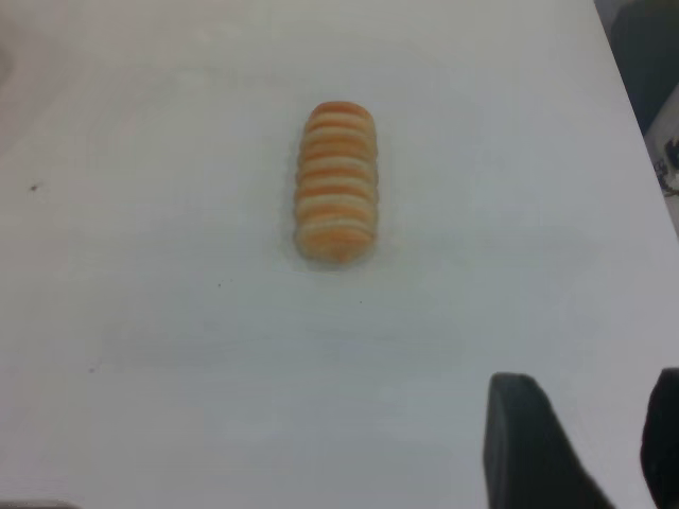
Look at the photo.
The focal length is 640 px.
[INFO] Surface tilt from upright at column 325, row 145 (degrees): 74°
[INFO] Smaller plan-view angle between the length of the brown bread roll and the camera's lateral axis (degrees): 88°
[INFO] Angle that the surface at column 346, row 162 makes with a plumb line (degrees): 84°
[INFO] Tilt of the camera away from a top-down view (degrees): 32°
